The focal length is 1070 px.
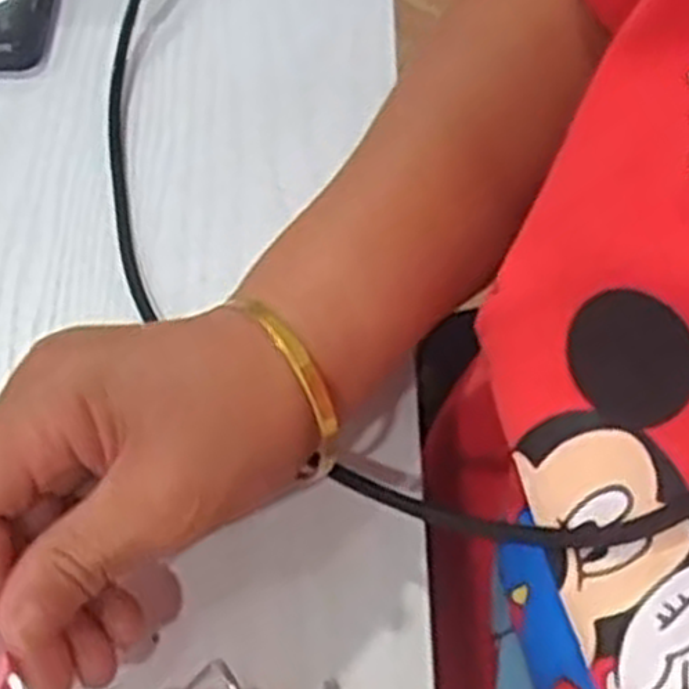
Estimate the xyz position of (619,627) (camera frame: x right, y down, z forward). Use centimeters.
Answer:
(6.2, 6.4, 25.3)

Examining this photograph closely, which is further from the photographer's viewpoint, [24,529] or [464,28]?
[464,28]

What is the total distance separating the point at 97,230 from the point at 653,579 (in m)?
0.231

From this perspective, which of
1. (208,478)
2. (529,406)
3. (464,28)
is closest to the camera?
(208,478)

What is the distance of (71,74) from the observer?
43.7 centimetres

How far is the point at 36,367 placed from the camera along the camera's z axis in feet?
0.853

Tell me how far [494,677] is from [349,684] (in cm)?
7.9

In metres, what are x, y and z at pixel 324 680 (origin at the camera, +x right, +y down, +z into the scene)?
(-0.006, 0.095, 0.307)

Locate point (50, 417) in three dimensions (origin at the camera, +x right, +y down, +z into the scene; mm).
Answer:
(-71, 17, 256)

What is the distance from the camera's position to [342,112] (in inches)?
16.87

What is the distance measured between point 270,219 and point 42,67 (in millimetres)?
130

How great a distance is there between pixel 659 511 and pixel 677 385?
0.030 meters

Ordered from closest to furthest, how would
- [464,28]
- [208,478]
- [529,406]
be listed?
[208,478] < [529,406] < [464,28]

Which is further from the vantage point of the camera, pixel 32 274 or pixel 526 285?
pixel 32 274

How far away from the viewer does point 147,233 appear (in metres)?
0.390

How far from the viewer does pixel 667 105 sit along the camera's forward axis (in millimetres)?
269

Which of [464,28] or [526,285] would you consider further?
[464,28]

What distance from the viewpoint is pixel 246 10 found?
465mm

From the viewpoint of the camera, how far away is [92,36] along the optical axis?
449mm

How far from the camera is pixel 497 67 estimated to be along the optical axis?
332 millimetres

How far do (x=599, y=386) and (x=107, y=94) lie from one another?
25.0 cm

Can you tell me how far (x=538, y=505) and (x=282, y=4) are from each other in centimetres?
27.8

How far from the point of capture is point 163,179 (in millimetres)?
406
